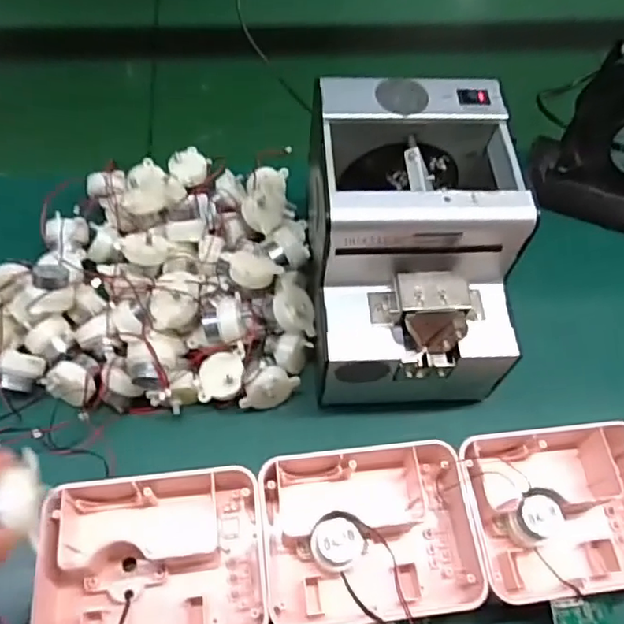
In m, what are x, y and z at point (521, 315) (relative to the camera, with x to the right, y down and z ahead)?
(0.175, 0.003, 0.490)

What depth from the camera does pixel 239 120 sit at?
0.601 m

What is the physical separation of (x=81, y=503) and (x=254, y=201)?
24.2 cm

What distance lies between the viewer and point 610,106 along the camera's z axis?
1.529 feet

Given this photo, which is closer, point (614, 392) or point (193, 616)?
point (193, 616)

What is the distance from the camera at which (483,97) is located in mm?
387

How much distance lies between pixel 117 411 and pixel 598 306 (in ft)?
1.332

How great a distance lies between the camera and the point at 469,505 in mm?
362

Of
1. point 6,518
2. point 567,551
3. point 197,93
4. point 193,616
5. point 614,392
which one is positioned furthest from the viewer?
point 197,93

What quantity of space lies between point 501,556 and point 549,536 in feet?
0.107

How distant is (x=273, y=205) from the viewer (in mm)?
472

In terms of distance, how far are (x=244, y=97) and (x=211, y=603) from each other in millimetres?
473

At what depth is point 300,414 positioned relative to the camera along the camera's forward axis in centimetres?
43.1

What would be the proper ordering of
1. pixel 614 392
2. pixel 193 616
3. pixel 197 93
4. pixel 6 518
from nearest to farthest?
pixel 6 518, pixel 193 616, pixel 614 392, pixel 197 93

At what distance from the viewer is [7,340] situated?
41.4 cm

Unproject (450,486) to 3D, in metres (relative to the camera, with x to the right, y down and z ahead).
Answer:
(0.092, 0.116, 0.391)

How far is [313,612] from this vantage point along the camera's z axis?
1.181 feet

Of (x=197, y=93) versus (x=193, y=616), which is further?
(x=197, y=93)

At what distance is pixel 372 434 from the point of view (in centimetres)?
43.3

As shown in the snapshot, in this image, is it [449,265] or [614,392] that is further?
[614,392]

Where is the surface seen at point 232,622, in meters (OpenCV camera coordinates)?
(-0.048, 0.187, 0.356)

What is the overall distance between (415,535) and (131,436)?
0.674 feet

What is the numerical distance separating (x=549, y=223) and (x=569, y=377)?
141mm
